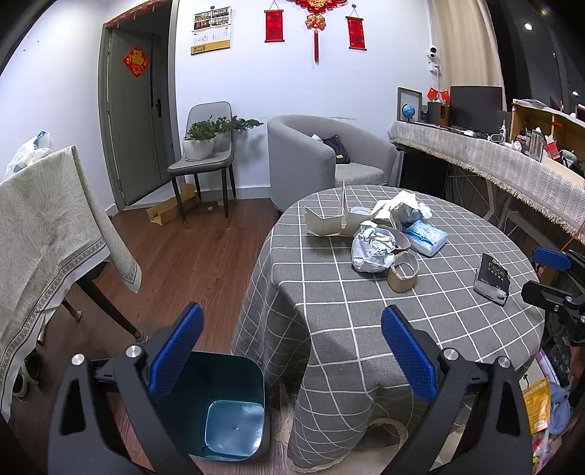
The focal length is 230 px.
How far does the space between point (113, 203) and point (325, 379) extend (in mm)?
2442

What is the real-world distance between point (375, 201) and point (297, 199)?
755mm

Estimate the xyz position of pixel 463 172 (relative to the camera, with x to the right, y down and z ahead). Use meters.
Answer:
(1.331, -0.536, 1.284)

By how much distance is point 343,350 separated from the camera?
16.9cm

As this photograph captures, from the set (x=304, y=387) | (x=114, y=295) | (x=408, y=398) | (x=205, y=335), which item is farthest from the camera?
(x=114, y=295)

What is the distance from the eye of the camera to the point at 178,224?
1.48m

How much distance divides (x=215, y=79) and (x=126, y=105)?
116.4 centimetres

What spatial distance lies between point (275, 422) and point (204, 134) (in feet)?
4.61

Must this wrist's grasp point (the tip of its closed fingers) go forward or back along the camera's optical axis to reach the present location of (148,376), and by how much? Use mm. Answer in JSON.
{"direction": "back", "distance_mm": 75}

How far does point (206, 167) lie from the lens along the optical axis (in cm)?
122.4

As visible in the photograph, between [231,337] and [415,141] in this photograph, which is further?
[415,141]

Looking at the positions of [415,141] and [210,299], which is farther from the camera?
[415,141]

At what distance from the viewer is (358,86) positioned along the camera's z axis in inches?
53.84

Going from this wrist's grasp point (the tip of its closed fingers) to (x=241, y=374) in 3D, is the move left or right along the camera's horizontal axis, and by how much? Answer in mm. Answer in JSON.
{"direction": "left", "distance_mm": 111}

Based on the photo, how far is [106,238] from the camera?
418mm

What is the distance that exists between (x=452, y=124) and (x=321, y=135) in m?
1.12

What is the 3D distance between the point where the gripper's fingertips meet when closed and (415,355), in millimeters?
79

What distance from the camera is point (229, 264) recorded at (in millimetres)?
1099

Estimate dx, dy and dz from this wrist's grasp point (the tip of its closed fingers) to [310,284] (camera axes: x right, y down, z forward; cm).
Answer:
(2.2, 1.0, 10.6)

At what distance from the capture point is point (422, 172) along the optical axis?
1474 millimetres

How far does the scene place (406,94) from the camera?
1363 mm

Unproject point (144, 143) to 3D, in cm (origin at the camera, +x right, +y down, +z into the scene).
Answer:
(-164.0, -110.5, 194.8)

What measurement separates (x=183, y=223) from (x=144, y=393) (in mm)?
1640

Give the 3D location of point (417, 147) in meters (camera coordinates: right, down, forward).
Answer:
(0.869, -0.649, 1.259)

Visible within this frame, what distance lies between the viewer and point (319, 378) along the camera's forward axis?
0.19m

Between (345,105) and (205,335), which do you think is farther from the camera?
(345,105)

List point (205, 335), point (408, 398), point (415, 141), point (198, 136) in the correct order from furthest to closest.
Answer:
point (415, 141) > point (198, 136) > point (205, 335) > point (408, 398)
